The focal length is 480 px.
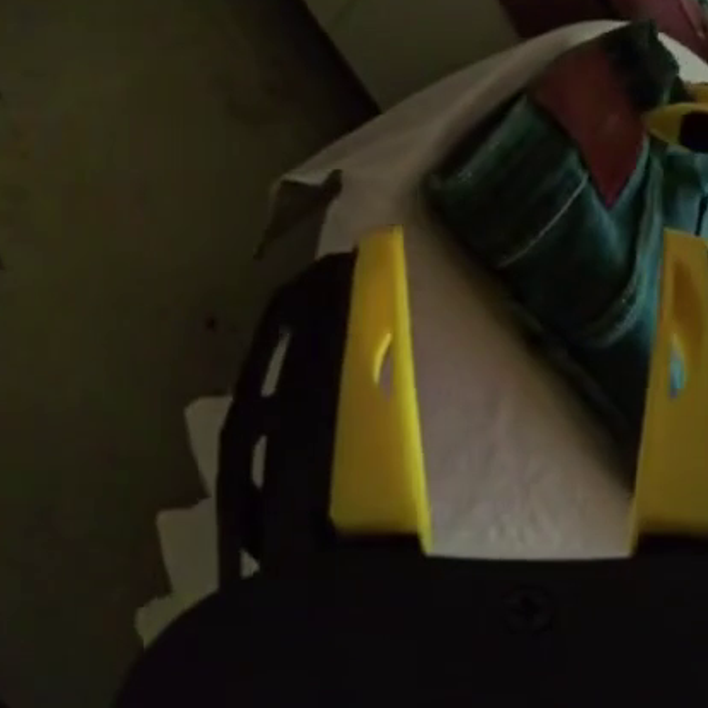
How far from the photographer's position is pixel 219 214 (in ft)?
3.576

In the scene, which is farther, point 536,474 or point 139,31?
point 139,31

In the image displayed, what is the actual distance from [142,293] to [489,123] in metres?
0.941

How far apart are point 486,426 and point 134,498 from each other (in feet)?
2.990

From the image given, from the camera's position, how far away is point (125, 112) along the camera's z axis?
0.981 m

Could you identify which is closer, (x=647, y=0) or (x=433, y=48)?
(x=647, y=0)

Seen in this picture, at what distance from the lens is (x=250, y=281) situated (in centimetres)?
111.8

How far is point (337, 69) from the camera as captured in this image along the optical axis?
1.190 meters

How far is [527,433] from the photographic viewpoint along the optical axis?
10.08 inches

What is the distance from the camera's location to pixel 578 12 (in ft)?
1.734

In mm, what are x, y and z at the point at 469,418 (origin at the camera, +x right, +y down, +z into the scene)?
(56, 33, 240)

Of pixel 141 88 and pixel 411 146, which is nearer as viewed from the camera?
pixel 411 146

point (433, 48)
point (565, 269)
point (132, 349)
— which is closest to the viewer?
point (565, 269)

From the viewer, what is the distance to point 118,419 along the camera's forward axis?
981 mm

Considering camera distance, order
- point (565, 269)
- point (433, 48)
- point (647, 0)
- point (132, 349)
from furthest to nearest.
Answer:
point (132, 349), point (433, 48), point (647, 0), point (565, 269)

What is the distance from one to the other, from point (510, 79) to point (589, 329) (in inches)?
6.65

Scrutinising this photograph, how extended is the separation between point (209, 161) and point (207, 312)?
341mm

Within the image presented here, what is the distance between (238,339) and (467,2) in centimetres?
82.8

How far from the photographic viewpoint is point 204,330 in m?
1.072

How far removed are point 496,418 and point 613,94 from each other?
218 mm

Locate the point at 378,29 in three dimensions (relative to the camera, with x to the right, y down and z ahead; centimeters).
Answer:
(0.9, -64.3, 83.9)

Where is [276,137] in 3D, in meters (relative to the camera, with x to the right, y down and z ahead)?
(-0.220, -0.518, 1.143)

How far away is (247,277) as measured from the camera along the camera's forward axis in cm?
111.6
